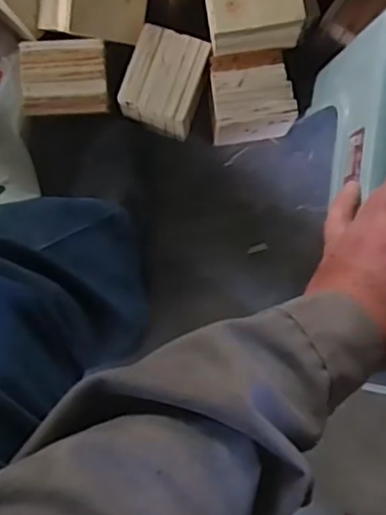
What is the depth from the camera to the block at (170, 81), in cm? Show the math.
Opposite edges: (186, 34), (154, 130)
Real size across the line of sight ≈ 11.8 cm
Size in the image = sqrt((186 - 154)^2 + (130 - 34)^2) = 101 px
Focal length ≈ 630 px
Distance from the camera = focal length * real size / size in the image = 630 * 11.8 / 101 = 73.6 cm
